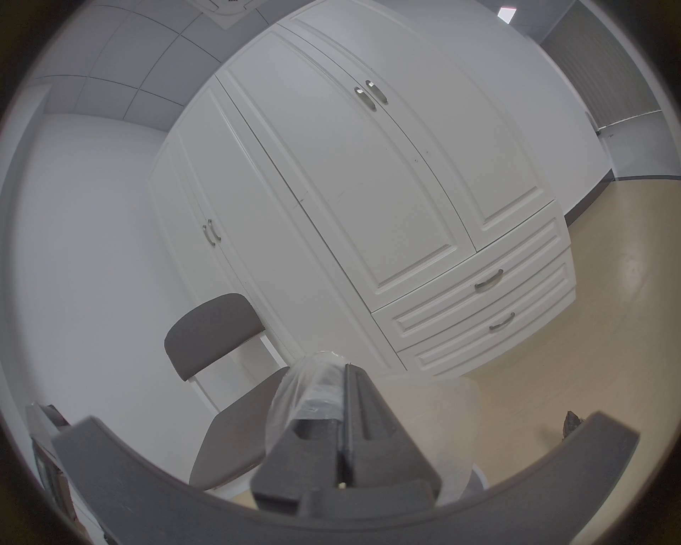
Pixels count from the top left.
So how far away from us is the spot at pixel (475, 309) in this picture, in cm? 52.4 centimeters
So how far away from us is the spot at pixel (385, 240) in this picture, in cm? 54.6 centimeters
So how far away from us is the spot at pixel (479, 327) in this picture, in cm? 54.0 centimeters
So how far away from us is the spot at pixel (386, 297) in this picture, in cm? 58.7 centimeters
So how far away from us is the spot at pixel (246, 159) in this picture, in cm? 57.1 centimeters
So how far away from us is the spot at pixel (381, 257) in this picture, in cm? 56.1 centimeters
